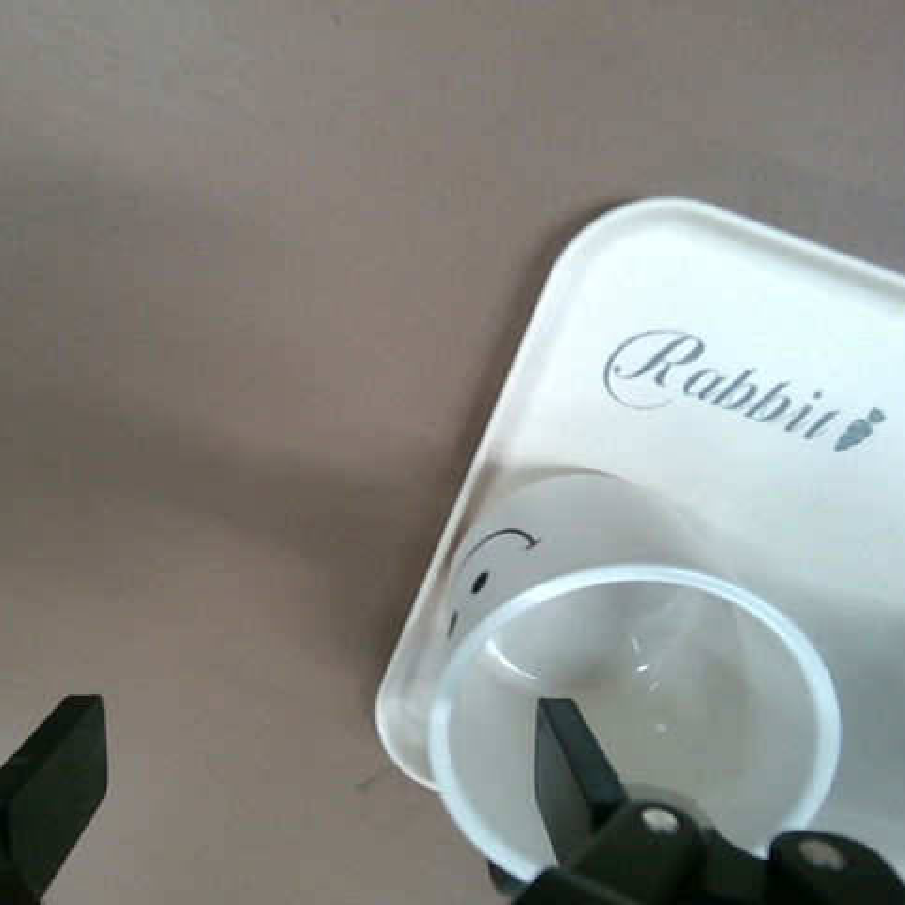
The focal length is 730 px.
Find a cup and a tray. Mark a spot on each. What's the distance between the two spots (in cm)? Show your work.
Cup: pixel (719, 706), depth ≈ 21.7 cm
Tray: pixel (713, 359), depth ≈ 23.0 cm
Gap in the image plane ≈ 10.5 cm
Depth gap = 23.0 - 21.7 = 1.3 cm
Total distance = sqrt(gap in the image plane^2 + depth gap^2) = sqrt(10.5^2 + 1.3^2) = 10.6 cm
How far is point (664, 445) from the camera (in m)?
0.24
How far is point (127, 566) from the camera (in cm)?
27.8
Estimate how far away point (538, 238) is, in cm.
22.9
